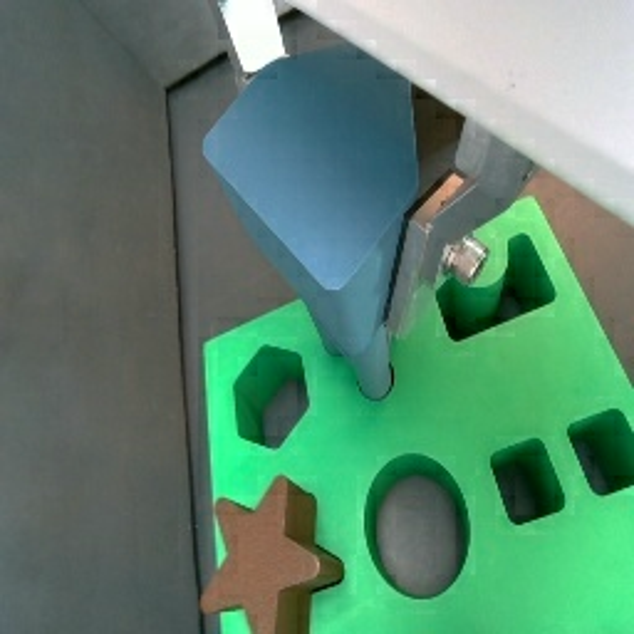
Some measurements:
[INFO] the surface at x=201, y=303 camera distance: 13.9 inches.
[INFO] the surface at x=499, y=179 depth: 3.8 inches.
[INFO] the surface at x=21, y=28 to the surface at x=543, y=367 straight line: 20.1 inches.
